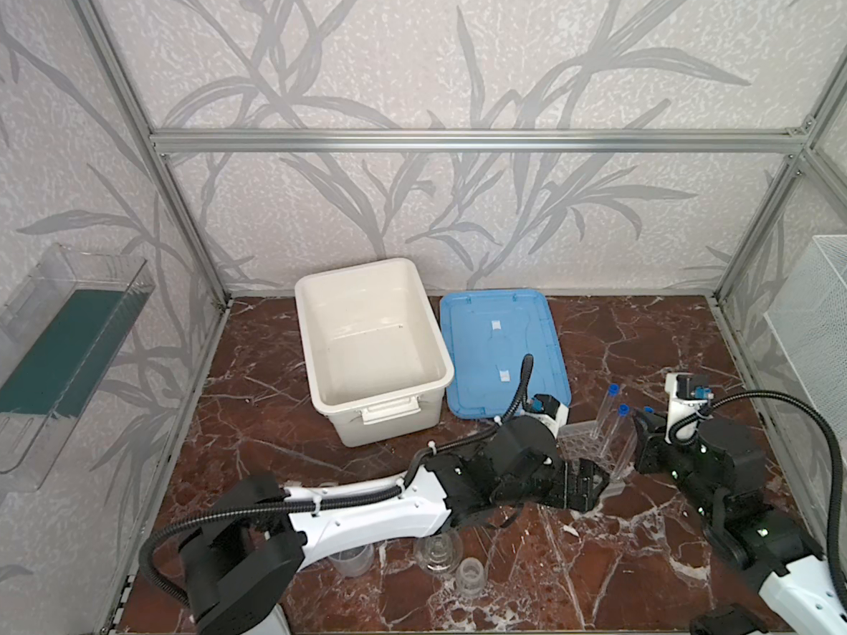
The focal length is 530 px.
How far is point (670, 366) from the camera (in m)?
1.113
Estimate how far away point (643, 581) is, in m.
0.835
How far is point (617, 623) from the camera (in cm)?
79.8
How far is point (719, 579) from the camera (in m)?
0.846
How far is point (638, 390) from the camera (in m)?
1.068
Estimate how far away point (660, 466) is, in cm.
69.9
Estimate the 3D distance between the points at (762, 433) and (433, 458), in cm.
74.3
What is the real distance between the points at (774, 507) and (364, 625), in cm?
58.6
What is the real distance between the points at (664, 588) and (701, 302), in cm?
67.2
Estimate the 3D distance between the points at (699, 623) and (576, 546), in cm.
22.1
